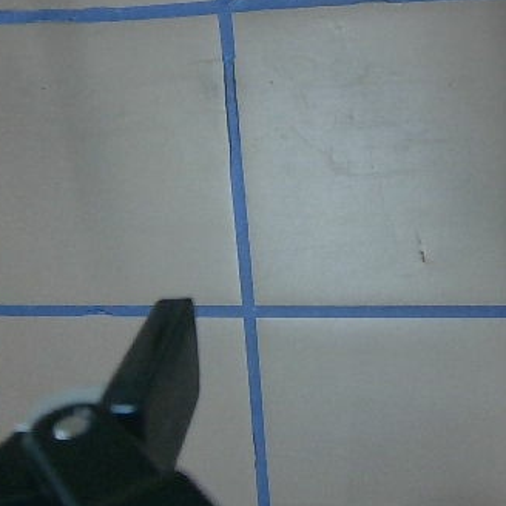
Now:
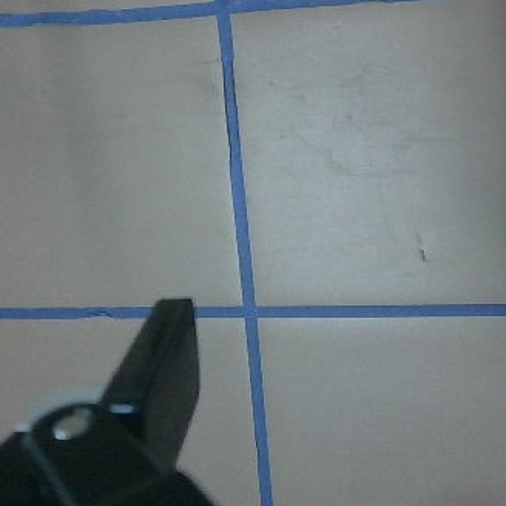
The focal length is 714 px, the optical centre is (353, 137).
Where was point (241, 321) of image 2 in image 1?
[240, 321]
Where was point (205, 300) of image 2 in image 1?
[205, 299]
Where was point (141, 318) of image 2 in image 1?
[140, 317]
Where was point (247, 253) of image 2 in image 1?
[247, 253]
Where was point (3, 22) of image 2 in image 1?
[4, 19]
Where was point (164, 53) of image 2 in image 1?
[165, 51]
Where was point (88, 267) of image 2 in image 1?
[87, 265]
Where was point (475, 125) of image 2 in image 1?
[477, 127]
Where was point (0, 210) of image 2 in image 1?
[0, 207]
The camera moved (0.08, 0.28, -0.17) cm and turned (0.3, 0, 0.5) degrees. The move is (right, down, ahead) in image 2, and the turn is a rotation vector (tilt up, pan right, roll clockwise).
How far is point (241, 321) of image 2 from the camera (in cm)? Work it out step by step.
Same point in image 1: (240, 321)
Lens distortion: small
Without the rotation = (240, 321) rotated by (-0.3, 0, -0.5) degrees = (241, 326)
Shift in y = 326 - 321 = 5 px, too small to triangulate
Estimated depth ≈ 54.4 cm
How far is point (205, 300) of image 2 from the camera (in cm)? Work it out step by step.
Same point in image 1: (205, 299)
Lens distortion: small
Without the rotation = (205, 299) rotated by (-0.3, 0, -0.5) degrees = (206, 304)
Shift in y = 304 - 300 = 4 px, too small to triangulate
Estimated depth ≈ 54.5 cm
